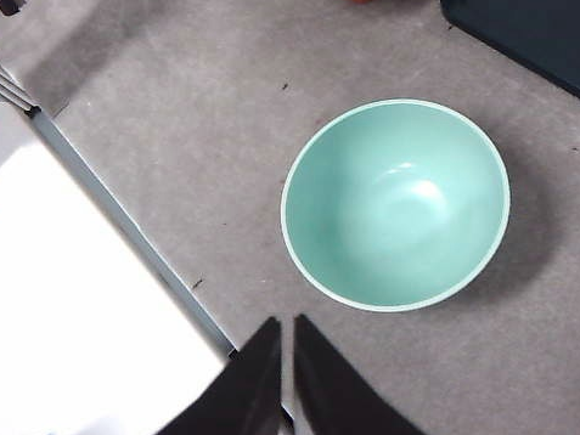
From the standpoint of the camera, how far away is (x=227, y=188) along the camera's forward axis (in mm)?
391

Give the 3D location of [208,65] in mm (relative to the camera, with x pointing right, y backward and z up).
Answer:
(-66, -438, 123)

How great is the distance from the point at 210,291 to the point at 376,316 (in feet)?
0.37

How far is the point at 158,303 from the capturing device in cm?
37.8

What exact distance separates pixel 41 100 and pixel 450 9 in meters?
0.35

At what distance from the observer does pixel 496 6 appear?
1.193 feet

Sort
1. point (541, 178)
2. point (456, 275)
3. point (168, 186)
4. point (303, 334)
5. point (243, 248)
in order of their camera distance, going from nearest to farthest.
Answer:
1. point (303, 334)
2. point (456, 275)
3. point (541, 178)
4. point (243, 248)
5. point (168, 186)

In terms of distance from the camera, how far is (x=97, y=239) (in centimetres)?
41.4

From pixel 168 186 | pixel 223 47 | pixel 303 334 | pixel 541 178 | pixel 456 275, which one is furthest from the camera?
pixel 223 47

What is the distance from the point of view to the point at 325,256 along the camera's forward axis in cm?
32.8

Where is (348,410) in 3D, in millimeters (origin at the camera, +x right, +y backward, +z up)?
(9, -82, -29)

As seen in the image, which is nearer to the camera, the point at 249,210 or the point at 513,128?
the point at 513,128

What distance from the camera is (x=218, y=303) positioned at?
0.36m

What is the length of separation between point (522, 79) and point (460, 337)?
0.17m

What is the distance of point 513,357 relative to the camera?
11.58 inches

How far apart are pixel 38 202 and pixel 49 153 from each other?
0.04 m

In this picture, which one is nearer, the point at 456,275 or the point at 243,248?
the point at 456,275

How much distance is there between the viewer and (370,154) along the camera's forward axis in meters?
0.34

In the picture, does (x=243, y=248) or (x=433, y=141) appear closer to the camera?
(x=433, y=141)

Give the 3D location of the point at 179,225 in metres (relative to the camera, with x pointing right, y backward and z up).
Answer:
(-0.080, -0.394, -0.006)

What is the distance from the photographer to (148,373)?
362 mm

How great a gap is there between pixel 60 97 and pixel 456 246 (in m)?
0.36

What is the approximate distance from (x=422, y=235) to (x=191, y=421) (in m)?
0.27
